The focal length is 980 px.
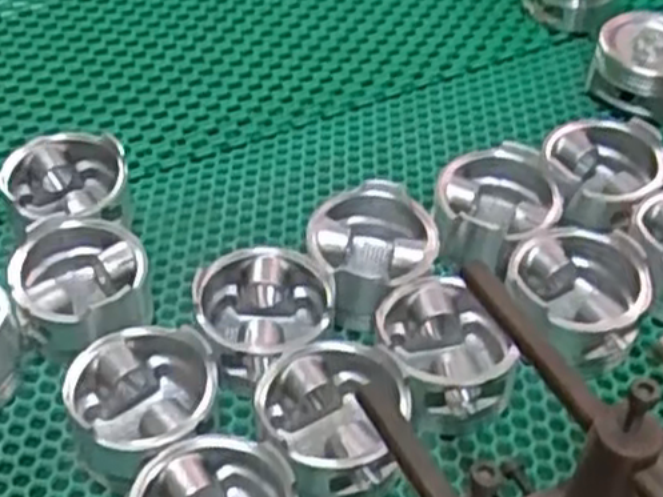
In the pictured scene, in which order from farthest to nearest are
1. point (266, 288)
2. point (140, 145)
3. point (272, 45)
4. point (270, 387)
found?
point (272, 45), point (140, 145), point (266, 288), point (270, 387)

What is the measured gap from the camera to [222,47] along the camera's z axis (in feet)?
2.650

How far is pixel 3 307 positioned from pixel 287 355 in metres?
0.162

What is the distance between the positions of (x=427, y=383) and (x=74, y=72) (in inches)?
16.22

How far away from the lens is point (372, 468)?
0.502 m

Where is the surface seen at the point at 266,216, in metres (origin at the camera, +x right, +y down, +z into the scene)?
(-0.045, -0.022, 0.674)

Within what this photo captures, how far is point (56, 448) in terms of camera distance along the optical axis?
1.771 ft

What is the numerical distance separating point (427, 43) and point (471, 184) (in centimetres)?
23.1

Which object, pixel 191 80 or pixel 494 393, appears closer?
pixel 494 393

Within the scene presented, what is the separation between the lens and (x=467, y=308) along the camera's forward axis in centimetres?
58.8

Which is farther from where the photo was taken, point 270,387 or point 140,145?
point 140,145

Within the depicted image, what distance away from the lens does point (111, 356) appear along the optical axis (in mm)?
534

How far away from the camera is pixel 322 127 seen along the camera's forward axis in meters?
0.750

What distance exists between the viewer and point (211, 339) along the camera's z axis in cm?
53.8

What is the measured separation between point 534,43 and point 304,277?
0.359m

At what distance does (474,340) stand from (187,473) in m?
0.198

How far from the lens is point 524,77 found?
802 millimetres

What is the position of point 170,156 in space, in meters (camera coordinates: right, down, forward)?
(-0.119, -0.068, 0.711)

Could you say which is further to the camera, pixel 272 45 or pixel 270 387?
pixel 272 45

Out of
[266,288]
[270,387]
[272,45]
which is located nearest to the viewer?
[270,387]

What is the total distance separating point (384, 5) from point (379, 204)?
30.1cm

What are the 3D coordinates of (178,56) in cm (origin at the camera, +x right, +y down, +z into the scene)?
(-12.6, -15.7, 79.1)

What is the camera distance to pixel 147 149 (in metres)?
0.715
